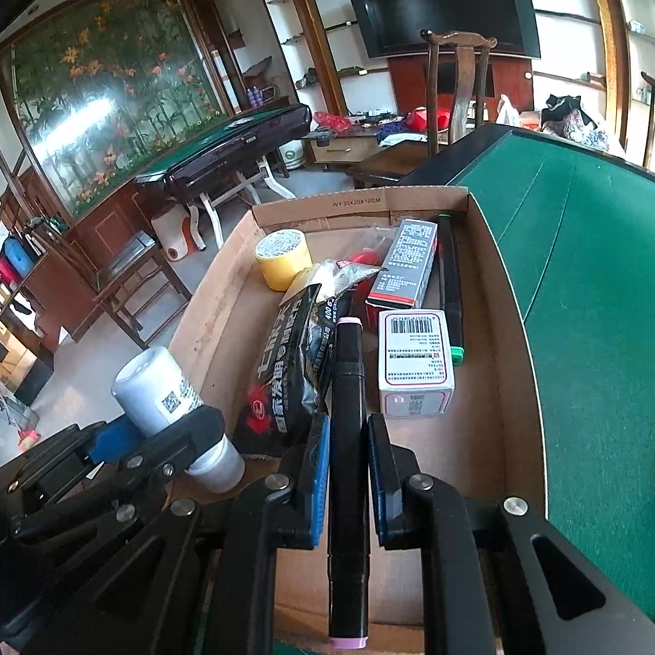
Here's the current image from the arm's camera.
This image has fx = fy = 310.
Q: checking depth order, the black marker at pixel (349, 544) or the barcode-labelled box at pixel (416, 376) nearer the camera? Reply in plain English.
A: The black marker is closer.
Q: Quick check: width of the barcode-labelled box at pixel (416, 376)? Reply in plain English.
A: Around 3.5cm, I'd say.
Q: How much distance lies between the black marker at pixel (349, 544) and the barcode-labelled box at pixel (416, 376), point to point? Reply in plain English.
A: Looks like 7.8cm.
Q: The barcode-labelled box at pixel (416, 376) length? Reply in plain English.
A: Somewhere around 5.6cm.
